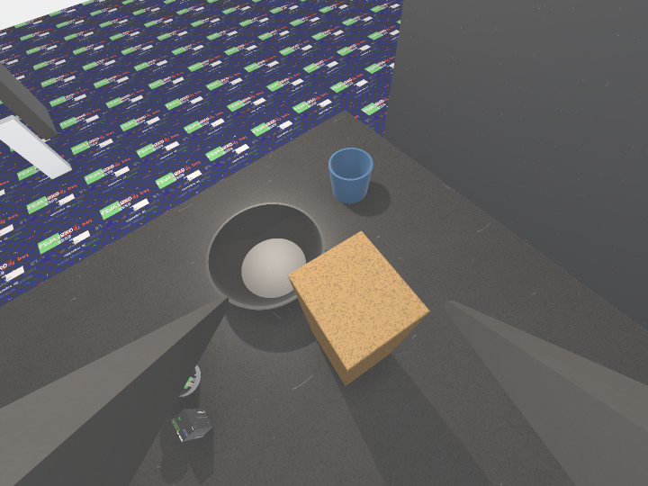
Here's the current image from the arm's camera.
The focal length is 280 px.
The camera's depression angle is 61°.
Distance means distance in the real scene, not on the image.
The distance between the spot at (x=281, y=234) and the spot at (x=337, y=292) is 30 centimetres.
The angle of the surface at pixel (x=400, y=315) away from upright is 90°.
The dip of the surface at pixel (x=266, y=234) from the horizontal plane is 52°.
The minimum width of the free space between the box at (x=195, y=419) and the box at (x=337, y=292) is 18 centimetres.
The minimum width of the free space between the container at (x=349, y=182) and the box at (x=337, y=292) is 19 centimetres.
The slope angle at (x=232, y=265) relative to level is 55°.
